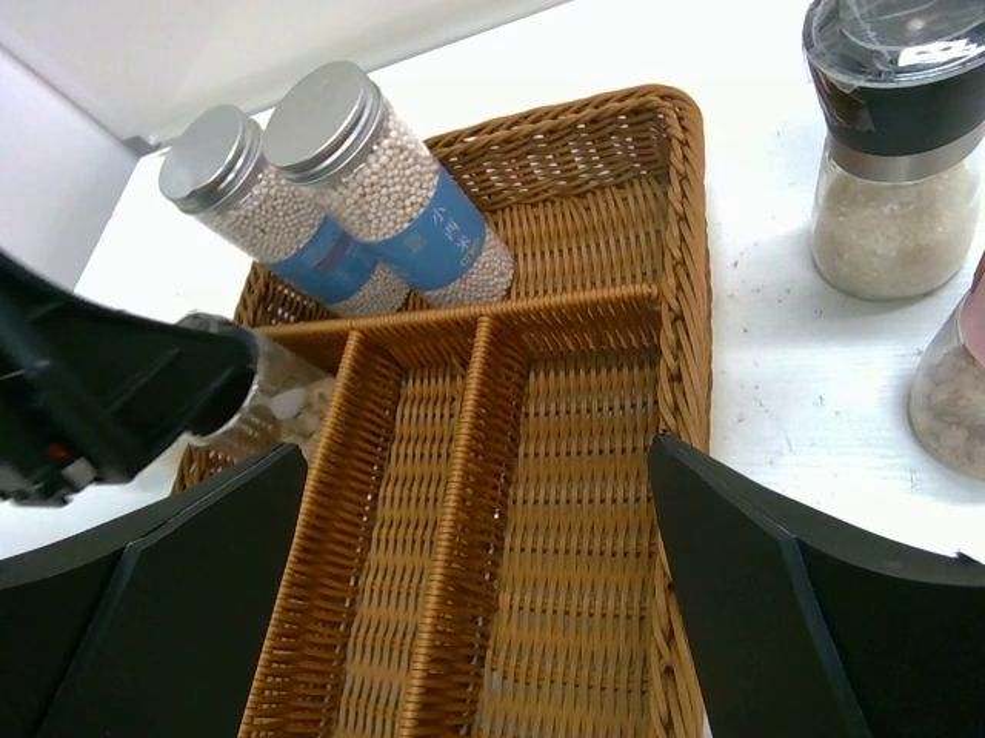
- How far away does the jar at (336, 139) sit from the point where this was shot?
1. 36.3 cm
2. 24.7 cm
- 2. 24.7 cm
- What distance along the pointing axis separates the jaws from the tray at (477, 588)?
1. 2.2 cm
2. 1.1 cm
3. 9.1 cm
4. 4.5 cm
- 1. 2.2 cm
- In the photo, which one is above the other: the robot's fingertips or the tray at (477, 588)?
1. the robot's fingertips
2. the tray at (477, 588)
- 1. the robot's fingertips
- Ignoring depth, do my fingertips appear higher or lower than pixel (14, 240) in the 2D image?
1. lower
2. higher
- 1. lower
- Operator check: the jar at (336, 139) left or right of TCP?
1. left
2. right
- 1. left
